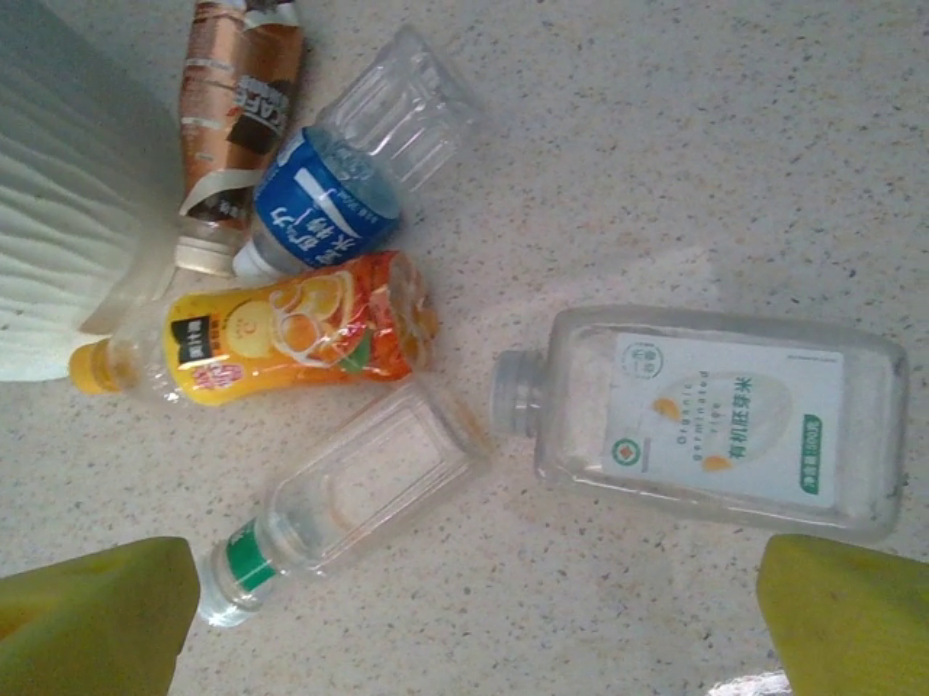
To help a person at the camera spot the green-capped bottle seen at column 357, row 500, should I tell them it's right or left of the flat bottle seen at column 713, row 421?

left

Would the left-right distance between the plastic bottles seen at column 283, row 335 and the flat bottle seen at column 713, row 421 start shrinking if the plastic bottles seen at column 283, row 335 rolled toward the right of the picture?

yes

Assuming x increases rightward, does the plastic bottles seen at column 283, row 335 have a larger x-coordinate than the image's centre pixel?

no

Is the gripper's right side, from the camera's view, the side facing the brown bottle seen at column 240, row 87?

no

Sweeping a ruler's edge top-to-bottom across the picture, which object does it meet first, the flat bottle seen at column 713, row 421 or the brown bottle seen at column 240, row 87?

the brown bottle

